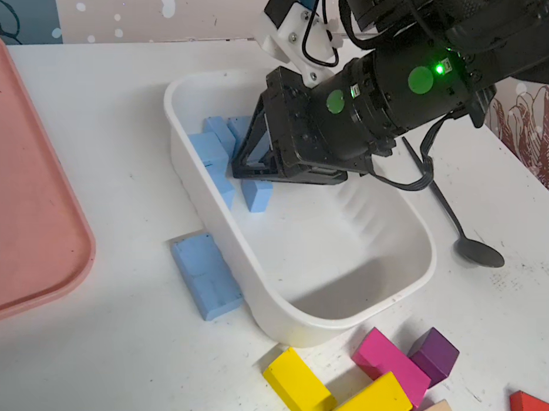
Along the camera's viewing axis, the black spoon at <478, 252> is 40.4 cm out.
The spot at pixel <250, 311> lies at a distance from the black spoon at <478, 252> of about 26.1 cm.
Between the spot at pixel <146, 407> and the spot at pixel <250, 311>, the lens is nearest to the spot at pixel <146, 407>.
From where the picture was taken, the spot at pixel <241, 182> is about 37.6 cm away.
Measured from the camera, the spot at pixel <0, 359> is 25.2 cm away.
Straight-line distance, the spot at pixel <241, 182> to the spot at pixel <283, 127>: 10.9 cm.
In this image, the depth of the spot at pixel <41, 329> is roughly 26.7 cm.
